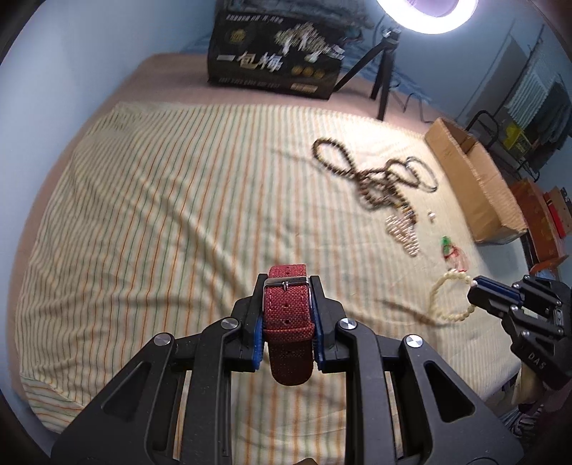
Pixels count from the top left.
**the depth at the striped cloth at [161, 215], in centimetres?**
Somewhere near 18.6 cm.

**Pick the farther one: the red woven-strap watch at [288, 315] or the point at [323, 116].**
My answer is the point at [323, 116].

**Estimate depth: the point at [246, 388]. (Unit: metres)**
Roughly 0.132 m.

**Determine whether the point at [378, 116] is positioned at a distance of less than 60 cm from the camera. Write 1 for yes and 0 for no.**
1

